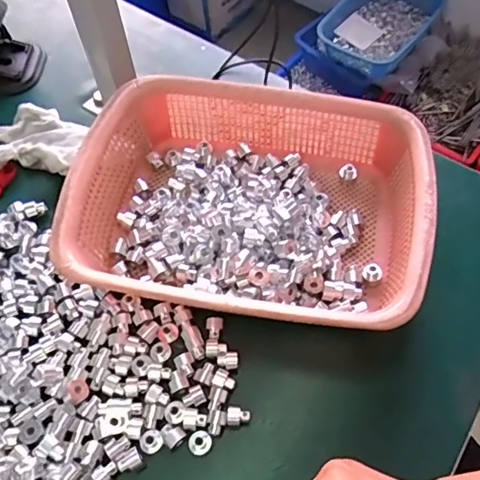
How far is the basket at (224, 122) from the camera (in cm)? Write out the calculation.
Opposite edges: (65, 175), (437, 224)
Physical span ~ 33.0 cm
Span in the image = sqrt((437 - 65)**2 + (224 - 175)**2) = 375 px
Focal length ~ 510 px
Depth = focal length * physical span / span in the image = 510 * 33.0 / 375 = 44.9 cm
